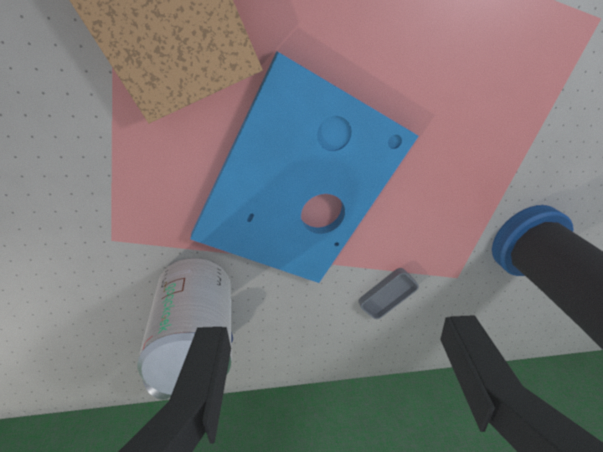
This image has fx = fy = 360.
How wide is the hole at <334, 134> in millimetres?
31 millimetres
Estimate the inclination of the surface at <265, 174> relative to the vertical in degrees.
90°
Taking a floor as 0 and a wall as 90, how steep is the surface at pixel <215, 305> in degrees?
90°
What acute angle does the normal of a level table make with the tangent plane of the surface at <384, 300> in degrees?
89°
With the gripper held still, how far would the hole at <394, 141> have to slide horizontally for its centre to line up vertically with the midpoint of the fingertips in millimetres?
112 millimetres
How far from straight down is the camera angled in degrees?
32°
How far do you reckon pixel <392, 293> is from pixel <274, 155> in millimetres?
234 millimetres
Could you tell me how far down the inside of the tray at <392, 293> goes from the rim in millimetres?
8 millimetres
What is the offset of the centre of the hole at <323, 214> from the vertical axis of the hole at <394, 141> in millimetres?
95 millimetres
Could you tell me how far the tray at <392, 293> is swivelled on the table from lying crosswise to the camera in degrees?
43°
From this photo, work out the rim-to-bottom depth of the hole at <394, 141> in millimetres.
4 millimetres
